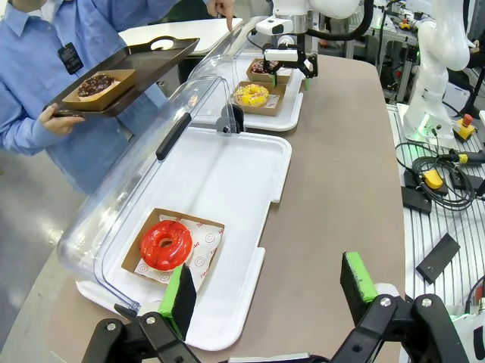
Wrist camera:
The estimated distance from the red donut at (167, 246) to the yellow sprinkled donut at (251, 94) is 0.479 m.
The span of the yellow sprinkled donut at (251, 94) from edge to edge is 0.090 m.
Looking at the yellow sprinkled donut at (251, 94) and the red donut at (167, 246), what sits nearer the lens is the red donut.
